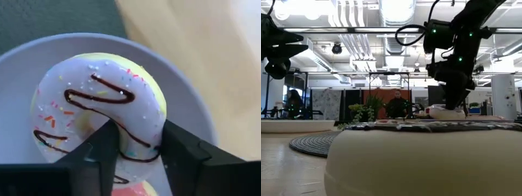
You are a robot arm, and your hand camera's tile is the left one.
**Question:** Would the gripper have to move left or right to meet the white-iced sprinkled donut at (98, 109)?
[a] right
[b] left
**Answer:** [b]

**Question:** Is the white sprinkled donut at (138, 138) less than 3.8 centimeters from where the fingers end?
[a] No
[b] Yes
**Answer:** [b]

